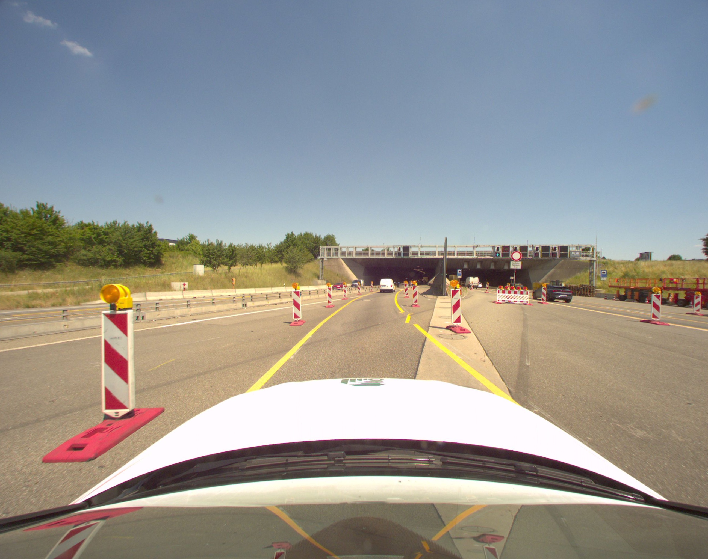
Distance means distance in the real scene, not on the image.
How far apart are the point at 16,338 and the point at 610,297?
175 ft

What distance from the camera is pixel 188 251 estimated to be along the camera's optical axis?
208 ft

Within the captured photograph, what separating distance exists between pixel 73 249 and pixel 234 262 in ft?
66.3

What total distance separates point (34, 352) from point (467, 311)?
14.4m

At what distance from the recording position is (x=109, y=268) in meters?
39.1

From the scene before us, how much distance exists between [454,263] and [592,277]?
3080 centimetres

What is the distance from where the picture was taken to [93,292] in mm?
24579

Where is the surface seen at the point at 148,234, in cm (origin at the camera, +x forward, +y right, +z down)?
(4701, -3733, -769)

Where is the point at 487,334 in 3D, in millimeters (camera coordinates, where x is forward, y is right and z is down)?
(7464, 3632, 1583)

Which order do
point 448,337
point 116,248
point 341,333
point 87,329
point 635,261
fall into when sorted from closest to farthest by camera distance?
1. point 448,337
2. point 341,333
3. point 87,329
4. point 116,248
5. point 635,261

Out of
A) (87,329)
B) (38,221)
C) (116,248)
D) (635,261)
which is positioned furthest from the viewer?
(635,261)

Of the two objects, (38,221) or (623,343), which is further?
(38,221)

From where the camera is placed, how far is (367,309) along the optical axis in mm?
14543

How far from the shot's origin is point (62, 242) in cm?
3441

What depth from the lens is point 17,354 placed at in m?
6.03

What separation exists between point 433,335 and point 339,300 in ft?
49.9

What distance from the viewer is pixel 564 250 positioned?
48722mm

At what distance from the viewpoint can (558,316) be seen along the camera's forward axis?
40.8 ft

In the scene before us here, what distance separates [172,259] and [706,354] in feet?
219

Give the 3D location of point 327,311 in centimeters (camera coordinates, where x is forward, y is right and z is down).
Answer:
(1373, -166, 173)

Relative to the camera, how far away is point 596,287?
4381 centimetres

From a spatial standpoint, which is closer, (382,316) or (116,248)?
(382,316)

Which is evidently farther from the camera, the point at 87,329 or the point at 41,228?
the point at 41,228
